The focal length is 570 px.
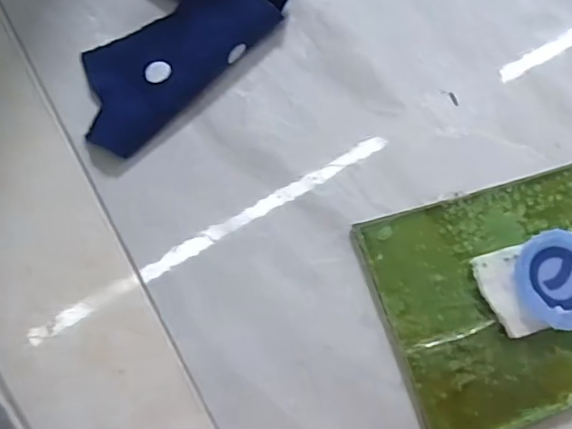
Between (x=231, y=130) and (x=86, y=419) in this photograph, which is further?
(x=231, y=130)

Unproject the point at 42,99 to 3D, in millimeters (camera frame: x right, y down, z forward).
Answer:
(-79, -38, 183)

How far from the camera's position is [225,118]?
186 millimetres

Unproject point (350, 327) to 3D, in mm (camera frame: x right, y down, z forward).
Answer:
(19, 34, 178)

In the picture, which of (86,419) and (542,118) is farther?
(542,118)

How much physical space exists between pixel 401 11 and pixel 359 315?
0.105 meters

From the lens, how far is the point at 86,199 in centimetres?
17.9

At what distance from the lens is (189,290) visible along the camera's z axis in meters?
0.175

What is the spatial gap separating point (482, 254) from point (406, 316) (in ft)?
0.100

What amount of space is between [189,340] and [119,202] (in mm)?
47

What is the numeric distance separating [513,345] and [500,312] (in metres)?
0.010

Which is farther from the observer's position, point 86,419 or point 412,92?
point 412,92

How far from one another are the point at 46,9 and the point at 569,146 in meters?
0.183

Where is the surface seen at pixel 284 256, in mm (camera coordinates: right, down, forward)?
(0, 13, 178)

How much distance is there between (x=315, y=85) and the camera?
0.620ft

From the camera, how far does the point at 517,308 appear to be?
17.4 cm

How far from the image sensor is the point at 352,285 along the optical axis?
180mm

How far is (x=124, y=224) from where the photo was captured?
0.585 ft

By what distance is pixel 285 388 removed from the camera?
0.572 ft

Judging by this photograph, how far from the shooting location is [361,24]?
19.4 cm

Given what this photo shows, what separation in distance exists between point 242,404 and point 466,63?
5.22 inches
